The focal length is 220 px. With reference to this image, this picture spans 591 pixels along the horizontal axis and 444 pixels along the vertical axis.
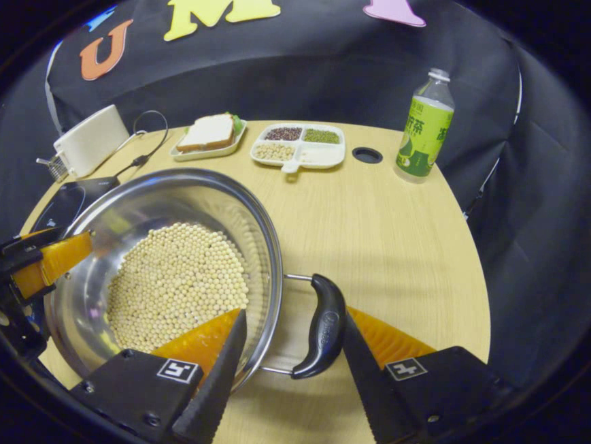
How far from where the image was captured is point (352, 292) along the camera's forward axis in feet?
0.68

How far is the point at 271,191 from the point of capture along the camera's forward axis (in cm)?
31.3

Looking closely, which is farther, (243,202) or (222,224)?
(222,224)

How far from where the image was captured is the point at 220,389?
6.4 cm

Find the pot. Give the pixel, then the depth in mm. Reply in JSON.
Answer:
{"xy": [157, 196], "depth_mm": 226}

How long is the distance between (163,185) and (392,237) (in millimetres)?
283

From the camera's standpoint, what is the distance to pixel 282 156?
0.35m

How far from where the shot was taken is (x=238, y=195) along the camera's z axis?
0.609 feet

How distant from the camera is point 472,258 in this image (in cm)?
22.1

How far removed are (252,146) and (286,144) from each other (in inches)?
2.43

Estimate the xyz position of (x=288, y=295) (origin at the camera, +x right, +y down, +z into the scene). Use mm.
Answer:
(-6, 84, 209)

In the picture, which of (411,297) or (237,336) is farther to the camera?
(411,297)

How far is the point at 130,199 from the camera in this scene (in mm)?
214

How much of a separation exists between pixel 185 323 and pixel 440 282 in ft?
0.93

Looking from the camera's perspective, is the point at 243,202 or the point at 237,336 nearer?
the point at 237,336

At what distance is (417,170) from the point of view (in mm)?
297

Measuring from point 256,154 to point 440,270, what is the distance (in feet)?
1.12

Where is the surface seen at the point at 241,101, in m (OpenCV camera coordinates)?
(-0.153, -0.403, 0.538)
